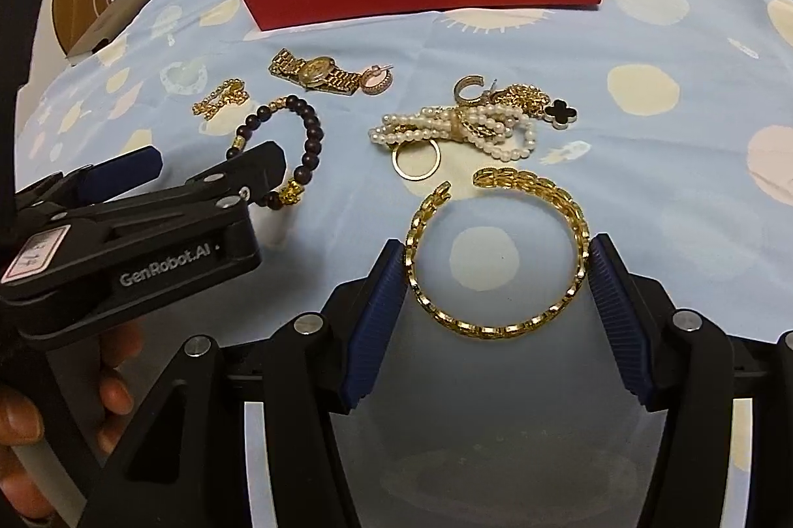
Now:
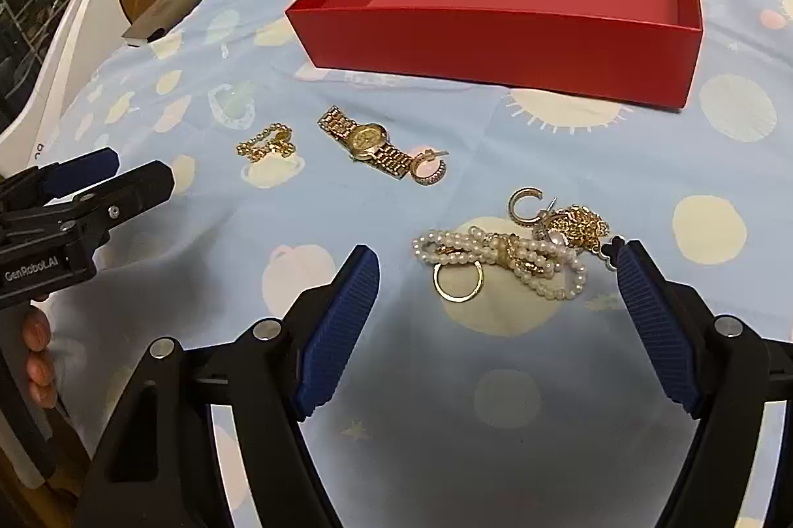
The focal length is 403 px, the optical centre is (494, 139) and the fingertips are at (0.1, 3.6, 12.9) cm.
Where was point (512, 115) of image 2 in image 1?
[447, 27]
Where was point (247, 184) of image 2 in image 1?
[205, 136]
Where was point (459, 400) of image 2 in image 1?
[434, 272]
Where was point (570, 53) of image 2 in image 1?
out of view
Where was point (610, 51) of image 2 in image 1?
out of view
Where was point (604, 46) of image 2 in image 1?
out of view
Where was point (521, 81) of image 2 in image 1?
[451, 4]
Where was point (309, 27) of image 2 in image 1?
out of view
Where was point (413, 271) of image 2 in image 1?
[374, 161]
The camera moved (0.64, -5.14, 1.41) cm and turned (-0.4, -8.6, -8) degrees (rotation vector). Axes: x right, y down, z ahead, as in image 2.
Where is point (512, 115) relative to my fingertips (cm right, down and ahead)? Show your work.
In image 1: (447, 27)
Lens distortion: small
Without the rotation = (447, 27) rotated by (0.4, 8.6, 8) degrees = (524, 23)
Disparity in y = 23 - 115 = -92 px
Pixels from centre = 23 - 139 = -116 px
Depth = (focal length * move down - pixels from centre * move ahead) / disparity = (403 * (-5.14) - (-116) * 1.41) / (-92) = (-2071.42 - (-163.56)) / (-92) = -1907.86 / (-92) = 20.7 cm
Right of the camera = (x - centre x) * depth / focal length = (512 - 494) * 20.7 / 403 = 0.9 cm
Down from the camera = (y - centre y) * depth / focal length = (115 - 139) * 20.7 / 403 = -1.2 cm
From the fingertips = (right, down, depth) - fingertips = (0.9, -1.2, 20.7) - (0.1, 3.6, 12.9) = (0.8, -4.8, 7.8) cm
Between the fingers? no
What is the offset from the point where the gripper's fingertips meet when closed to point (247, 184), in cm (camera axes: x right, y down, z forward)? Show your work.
In image 1: (205, 136)
Lens distortion: too large to triangulate
Estimated depth ≈ 20.0 cm
Right of the camera ≈ -14.2 cm
Down from the camera ≈ 2.6 cm
From the fingertips = (right, down, depth) - fingertips = (-14.2, 2.6, 20.0) - (0.1, 3.6, 12.9) = (-14.3, -1.0, 7.1) cm
Between the fingers? no
